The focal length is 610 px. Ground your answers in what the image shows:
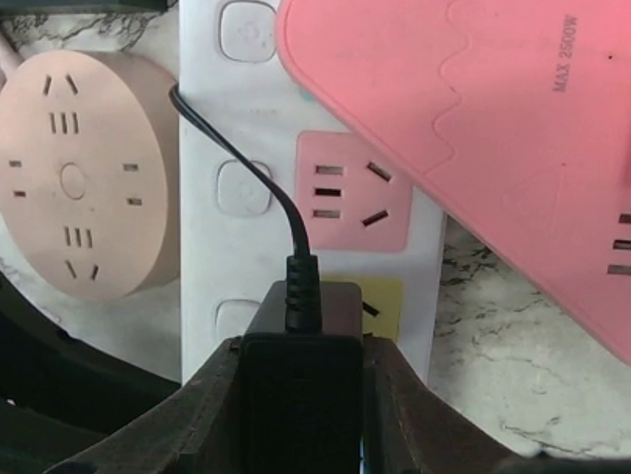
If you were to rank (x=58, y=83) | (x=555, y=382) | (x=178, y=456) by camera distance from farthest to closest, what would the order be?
(x=58, y=83) → (x=555, y=382) → (x=178, y=456)

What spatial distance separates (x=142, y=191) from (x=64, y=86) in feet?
0.171

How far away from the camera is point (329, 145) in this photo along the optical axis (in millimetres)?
168

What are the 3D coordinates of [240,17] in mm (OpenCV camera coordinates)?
(-20, -58, 165)

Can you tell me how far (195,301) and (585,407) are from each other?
0.130m

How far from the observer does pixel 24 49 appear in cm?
28.8

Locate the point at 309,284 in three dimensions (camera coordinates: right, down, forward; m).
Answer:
(-0.001, 0.010, 0.129)

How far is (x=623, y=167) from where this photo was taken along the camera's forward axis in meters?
0.134

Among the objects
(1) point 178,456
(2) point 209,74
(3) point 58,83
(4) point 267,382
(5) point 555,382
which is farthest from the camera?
(3) point 58,83

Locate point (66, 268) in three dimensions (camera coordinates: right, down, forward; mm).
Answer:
(-104, 14, 259)

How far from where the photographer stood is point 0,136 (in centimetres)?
26.2

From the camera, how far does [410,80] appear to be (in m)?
0.136

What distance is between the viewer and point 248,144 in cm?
17.1

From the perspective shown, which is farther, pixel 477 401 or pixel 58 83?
pixel 58 83

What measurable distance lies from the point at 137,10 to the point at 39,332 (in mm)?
124

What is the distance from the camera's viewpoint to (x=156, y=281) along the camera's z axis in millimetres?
248

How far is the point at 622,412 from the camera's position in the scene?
187 millimetres

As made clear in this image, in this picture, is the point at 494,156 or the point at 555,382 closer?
the point at 494,156

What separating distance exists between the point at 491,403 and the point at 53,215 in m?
0.188

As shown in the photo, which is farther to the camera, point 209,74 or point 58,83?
point 58,83

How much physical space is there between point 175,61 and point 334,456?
0.178 meters

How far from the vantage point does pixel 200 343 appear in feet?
0.613

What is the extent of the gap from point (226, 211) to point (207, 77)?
37mm
